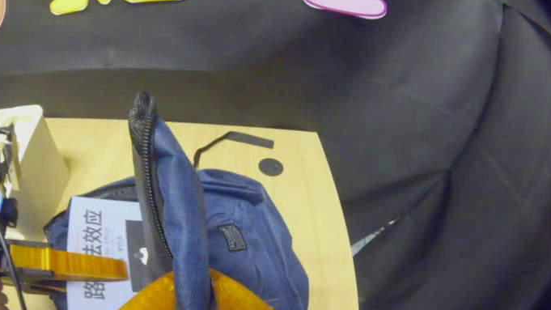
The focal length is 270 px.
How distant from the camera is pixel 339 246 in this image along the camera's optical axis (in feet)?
1.56

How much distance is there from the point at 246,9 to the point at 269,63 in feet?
0.47

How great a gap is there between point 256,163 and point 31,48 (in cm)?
69.5

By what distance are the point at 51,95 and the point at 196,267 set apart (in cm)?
77.9

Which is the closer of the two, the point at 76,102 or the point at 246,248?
the point at 246,248

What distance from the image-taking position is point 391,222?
86.7cm

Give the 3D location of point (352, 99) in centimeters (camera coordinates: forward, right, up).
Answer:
(63.6, 19.7, 15.4)

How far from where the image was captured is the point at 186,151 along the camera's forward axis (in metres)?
0.60

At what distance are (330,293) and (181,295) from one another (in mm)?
387

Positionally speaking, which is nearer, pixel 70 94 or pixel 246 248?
pixel 246 248

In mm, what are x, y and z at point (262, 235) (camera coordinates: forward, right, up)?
(396, -15, -140)

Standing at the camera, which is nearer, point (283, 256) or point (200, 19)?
point (283, 256)

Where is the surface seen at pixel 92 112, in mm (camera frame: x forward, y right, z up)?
(619, -502, 152)

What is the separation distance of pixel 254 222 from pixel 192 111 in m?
0.38

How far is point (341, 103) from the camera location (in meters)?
0.64

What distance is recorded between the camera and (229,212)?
42.6 cm

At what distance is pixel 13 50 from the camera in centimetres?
40.4

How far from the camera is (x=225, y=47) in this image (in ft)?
1.71

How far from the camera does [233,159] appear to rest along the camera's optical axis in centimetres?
60.5

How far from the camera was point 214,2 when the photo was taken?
17.76 inches

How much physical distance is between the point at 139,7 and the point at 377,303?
1.12m
